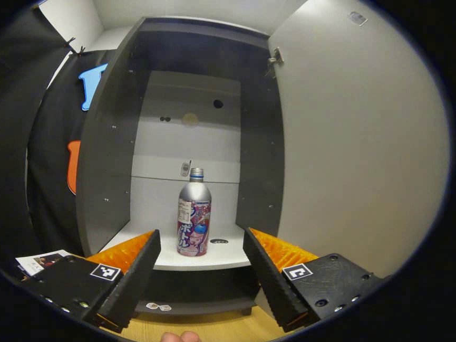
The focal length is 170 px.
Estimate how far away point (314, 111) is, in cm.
21.4
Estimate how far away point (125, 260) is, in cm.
8.8
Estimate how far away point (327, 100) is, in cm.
18.4
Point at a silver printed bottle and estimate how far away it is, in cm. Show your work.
Location: (194, 205)
Edge pixels: (178, 211), (210, 212)
Apparent size = √((210 − 178)² + (212 − 211)²) = 32 px
Physical size ≈ 5.5 cm
Depth = focal length × physical size ÷ apparent size = 170 × 5.5 ÷ 32 = 29.2 cm
